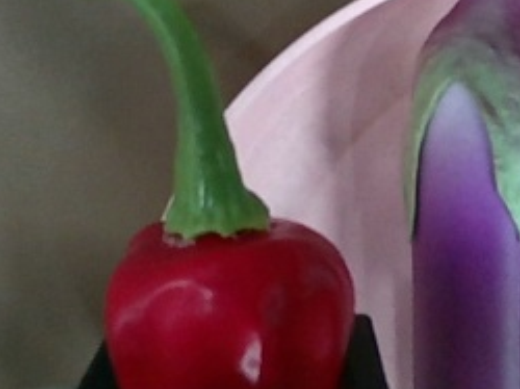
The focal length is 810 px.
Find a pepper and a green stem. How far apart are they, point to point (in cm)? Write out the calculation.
Pepper: at (229, 298), depth ≈ 11.9 cm
Green stem: at (211, 198), depth ≈ 13.1 cm
Offset in the image plane ≈ 1.4 cm
Depth offset = 13.1 - 11.9 = 1.2 cm
Straight-line distance = sqrt(offset in the image plane^2 + depth offset^2) = sqrt(1.4^2 + 1.2^2) = 1.8 cm
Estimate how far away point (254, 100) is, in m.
0.183
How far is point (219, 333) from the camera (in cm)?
11.8
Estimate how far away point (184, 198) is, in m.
0.133
